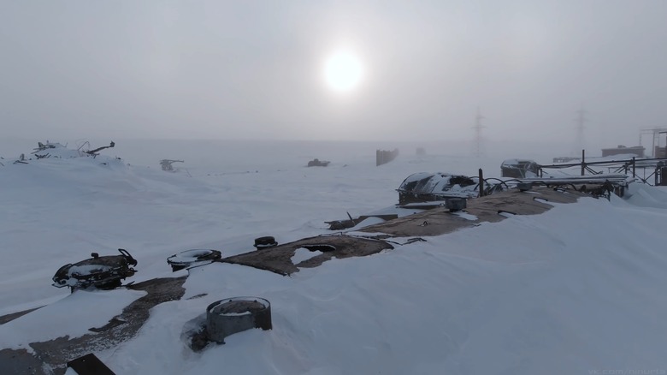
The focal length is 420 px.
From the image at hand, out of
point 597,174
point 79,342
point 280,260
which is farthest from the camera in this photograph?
point 597,174

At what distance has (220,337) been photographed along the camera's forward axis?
10.4 ft

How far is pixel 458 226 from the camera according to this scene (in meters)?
7.47

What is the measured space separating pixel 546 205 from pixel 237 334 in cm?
932

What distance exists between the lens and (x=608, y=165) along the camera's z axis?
3266cm

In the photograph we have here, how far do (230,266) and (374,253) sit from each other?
181cm

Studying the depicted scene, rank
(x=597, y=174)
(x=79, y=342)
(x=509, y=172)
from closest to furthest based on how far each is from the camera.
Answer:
(x=79, y=342) < (x=597, y=174) < (x=509, y=172)

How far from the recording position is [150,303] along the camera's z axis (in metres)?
4.09

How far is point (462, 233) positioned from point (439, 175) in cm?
829

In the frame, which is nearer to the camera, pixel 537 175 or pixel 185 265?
pixel 185 265

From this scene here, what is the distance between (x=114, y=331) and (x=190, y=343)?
0.74 m

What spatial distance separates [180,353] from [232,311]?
0.46 metres

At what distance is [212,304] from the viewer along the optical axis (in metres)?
3.48

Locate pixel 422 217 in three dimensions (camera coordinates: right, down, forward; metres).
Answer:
(1.82, 0.62, 8.61)

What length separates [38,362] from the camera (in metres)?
2.96

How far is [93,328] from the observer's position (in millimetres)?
3512

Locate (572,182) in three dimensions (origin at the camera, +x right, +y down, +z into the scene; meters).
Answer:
(8.58, -0.17, 15.16)

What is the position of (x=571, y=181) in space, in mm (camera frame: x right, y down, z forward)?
(9035, -243, 16016)

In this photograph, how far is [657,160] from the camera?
2308 cm

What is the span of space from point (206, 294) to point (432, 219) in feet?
16.6

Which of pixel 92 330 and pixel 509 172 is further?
pixel 509 172

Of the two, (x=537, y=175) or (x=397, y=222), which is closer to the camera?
(x=397, y=222)

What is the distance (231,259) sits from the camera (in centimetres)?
543
